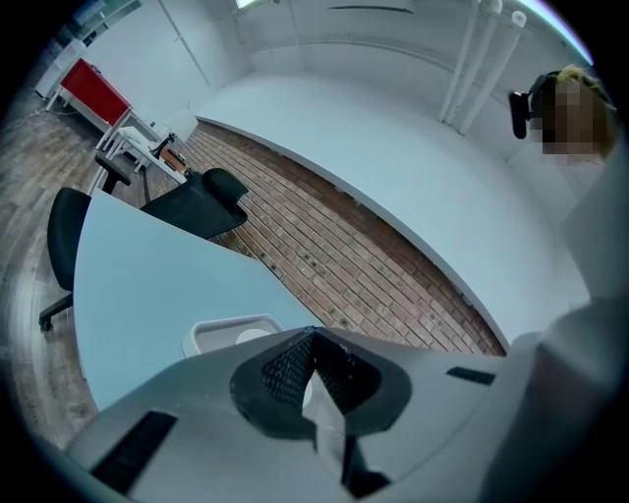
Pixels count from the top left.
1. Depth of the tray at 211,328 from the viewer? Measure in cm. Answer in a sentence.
The tray at 211,328 appears at a camera distance of 18.2 cm.
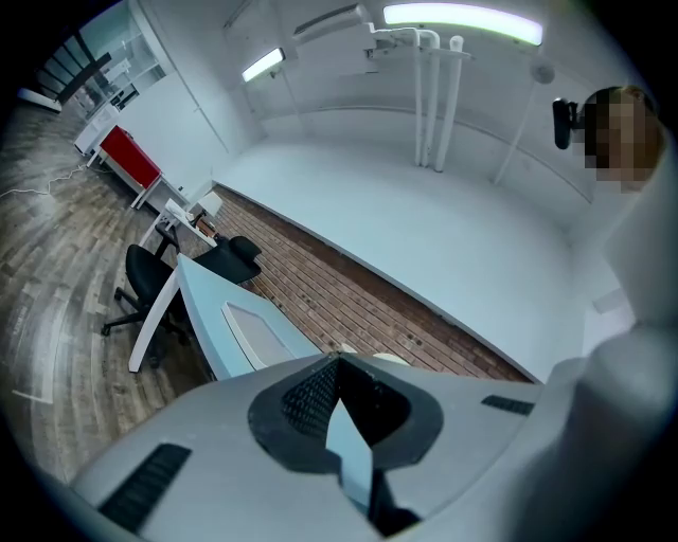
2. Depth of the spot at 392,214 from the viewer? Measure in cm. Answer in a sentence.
The spot at 392,214 appears at a camera distance of 128.5 cm.
